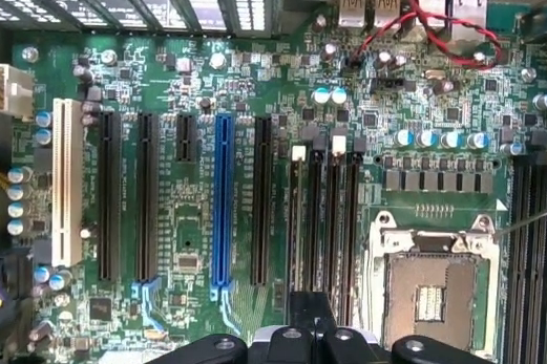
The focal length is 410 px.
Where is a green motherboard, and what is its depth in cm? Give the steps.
Pixel: (162, 90)
Opposite edges: (27, 217), (510, 188)
Size in pixels = √((510 - 27)² + (217 - 188)²) = 484 px
Actual size ≈ 26.6 cm
Distance = focal length × actual size / size in pixels = 410 × 26.6 / 484 = 22.5 cm
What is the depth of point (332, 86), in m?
0.225
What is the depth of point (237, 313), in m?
0.229
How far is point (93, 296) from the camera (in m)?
0.227
